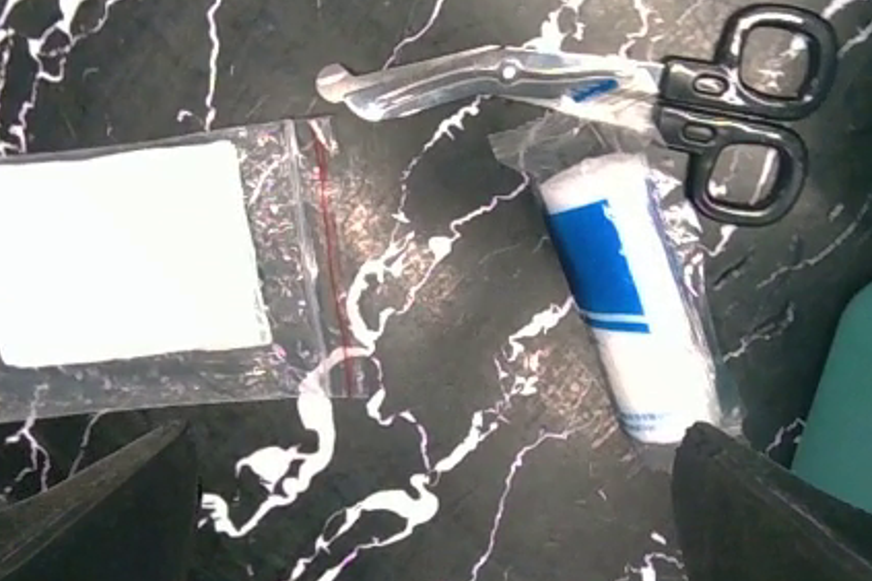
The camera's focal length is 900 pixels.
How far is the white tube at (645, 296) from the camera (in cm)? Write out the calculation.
Real size ~ 2.8 cm
Edge pixels: (584, 317), (679, 285)
Size in the image = sqrt((679 - 584)**2 + (317 - 285)**2) = 100 px
Depth = focal length * real size / size in the image = 900 * 2.8 / 100 = 25.2 cm
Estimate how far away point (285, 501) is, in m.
0.311
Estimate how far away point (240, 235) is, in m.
0.280
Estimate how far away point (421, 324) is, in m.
0.287
